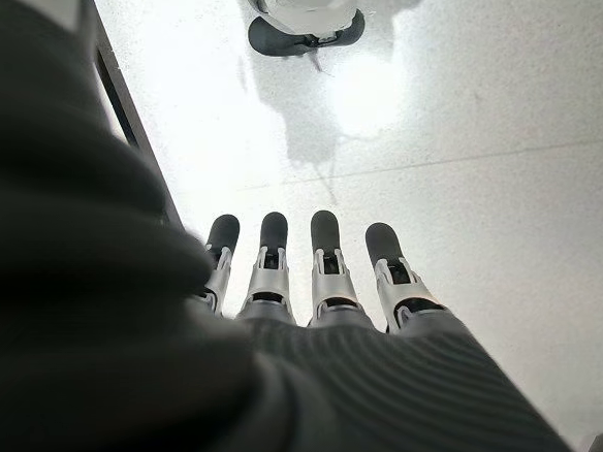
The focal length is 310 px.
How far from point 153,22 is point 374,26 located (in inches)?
13.43

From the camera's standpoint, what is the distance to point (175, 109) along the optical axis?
496 millimetres

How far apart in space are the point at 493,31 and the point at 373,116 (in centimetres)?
20.4

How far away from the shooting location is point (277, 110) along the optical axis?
509mm

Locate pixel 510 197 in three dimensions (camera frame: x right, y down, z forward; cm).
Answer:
(37.0, -5.1, 59.0)

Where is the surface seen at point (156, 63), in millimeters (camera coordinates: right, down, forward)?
(-233, -262, 469)

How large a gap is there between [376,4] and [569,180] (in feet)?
1.466

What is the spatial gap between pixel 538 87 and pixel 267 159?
0.443 m

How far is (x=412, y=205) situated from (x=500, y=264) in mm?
216

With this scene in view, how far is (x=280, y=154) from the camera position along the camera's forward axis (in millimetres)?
534

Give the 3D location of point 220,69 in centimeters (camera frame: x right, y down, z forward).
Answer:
(-13.1, -25.2, 48.1)

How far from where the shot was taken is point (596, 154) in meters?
0.561

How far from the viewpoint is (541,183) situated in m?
0.583

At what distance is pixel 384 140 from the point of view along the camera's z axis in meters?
0.540

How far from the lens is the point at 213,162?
53.1 centimetres

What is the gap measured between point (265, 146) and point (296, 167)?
6.6 cm

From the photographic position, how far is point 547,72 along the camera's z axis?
50.9cm

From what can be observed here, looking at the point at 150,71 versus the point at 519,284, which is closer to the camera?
the point at 150,71

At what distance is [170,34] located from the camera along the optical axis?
1.500 feet
